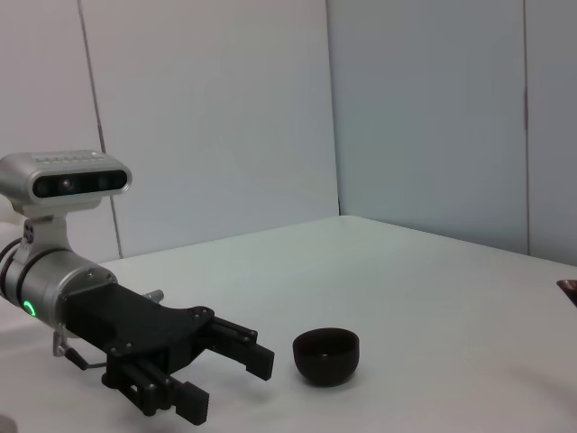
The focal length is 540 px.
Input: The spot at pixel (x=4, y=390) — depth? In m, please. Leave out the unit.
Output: 0.453
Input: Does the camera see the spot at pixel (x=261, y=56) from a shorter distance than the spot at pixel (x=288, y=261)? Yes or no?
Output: no
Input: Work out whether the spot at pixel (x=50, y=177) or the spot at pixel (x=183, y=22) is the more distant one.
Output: spot at pixel (x=183, y=22)
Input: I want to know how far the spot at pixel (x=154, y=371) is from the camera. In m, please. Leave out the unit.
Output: 0.337
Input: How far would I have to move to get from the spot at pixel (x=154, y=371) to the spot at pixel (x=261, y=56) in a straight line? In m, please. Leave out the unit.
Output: 0.667
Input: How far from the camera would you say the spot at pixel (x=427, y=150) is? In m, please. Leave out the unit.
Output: 0.818
